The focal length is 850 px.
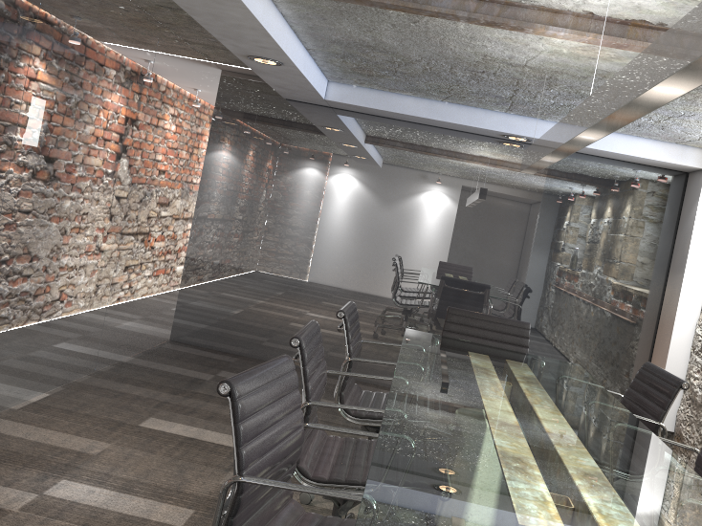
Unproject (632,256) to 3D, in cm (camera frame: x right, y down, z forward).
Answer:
(207, -5, 627)

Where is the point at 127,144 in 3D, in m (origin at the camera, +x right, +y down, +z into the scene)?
(-1.31, -0.69, 4.93)

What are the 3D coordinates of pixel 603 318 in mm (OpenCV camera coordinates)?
(1861, 411, 6304)

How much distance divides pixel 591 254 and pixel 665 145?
957 millimetres

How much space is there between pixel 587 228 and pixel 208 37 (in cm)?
307

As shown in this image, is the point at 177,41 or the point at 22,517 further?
the point at 177,41

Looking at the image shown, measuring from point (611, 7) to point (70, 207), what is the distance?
9.16 feet

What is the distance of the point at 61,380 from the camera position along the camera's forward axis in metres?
4.70

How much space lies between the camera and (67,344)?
184 inches

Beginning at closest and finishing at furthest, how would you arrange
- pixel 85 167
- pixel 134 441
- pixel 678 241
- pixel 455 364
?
pixel 455 364
pixel 134 441
pixel 85 167
pixel 678 241

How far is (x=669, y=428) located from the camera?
233 inches

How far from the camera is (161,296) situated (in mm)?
6197

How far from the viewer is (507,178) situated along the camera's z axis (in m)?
6.35

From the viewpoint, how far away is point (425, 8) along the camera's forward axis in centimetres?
318

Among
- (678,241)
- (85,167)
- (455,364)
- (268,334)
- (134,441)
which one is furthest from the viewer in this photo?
(268,334)

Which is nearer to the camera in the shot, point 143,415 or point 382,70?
point 143,415

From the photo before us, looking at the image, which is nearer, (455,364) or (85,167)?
(455,364)

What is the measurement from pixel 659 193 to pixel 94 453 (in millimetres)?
4413

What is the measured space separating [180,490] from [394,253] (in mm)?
3272

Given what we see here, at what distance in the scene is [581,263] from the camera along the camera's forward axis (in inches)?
248

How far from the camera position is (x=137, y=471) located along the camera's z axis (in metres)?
3.64

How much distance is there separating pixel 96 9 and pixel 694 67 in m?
3.35

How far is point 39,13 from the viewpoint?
3606 millimetres
